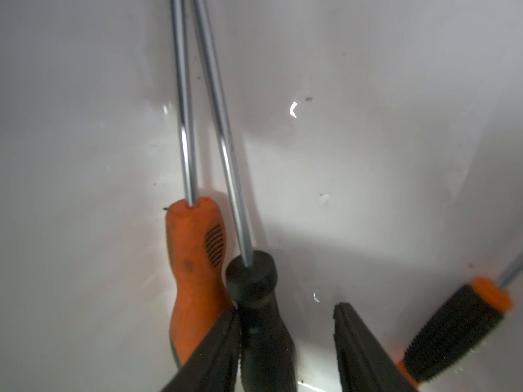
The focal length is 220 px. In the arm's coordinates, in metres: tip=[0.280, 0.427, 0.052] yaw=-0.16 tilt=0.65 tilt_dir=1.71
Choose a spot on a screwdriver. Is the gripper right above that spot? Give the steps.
Screwdriver: pixel (473, 312)
Where the gripper would land: (289, 313)
Gap right in the image ≈ 0.067 m
Gap up in the image ≈ 0.010 m
Image right, in the arm's axes = (cos(yaw), sin(yaw)) = (cos(-0.16), sin(-0.16)) = (0.987, -0.159)
Image up, in the arm's axes = (-sin(yaw), cos(yaw)) = (0.159, 0.987)
Move = gap right × image right + gap up × image up = 0.067 × (0.987, -0.159) + 0.010 × (0.159, 0.987) = (0.068, -0.001) m
Goal = tip + move = (0.280, 0.427) + (0.068, -0.001) = (0.348, 0.426) m
Distance to move = √(0.068² + (-0.001)²) = 0.068 m
Lined up (within 0.02 m)? 0.068 ≥ 0.02, so no
